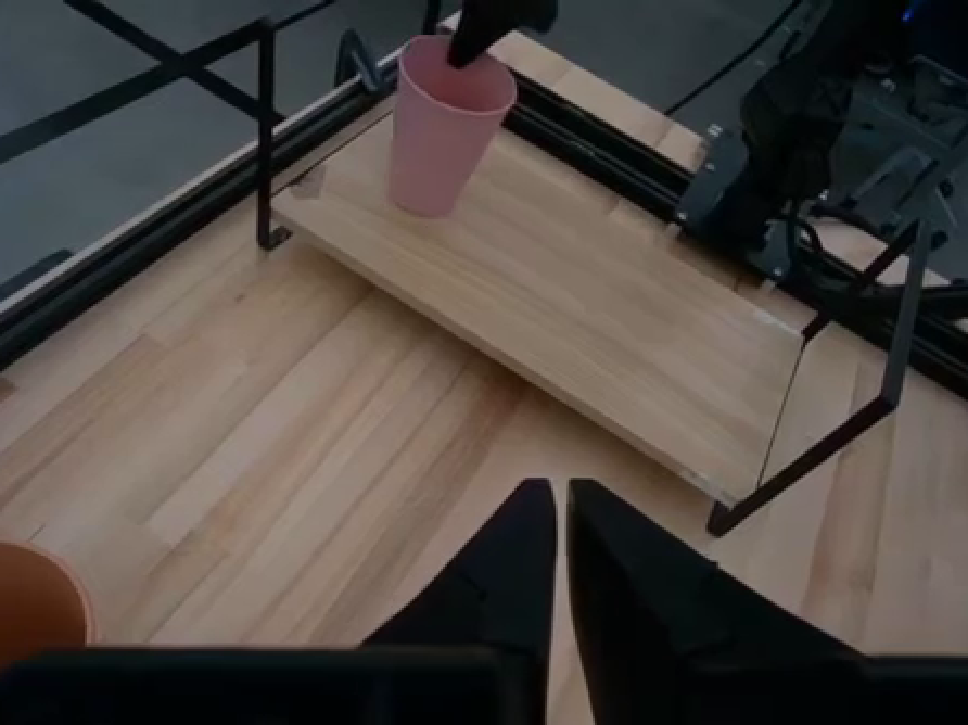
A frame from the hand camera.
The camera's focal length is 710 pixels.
Question: Give an estimate of the overall length of the pink cup. Use cm. Just the number.
Answer: 10.5

Question: Can you estimate how wide the pink cup actually is? Use cm. Just the number.
Answer: 6.7

Question: For this image, determine the depth of the pink cup. Use cm. Just the number.
Answer: 47.0

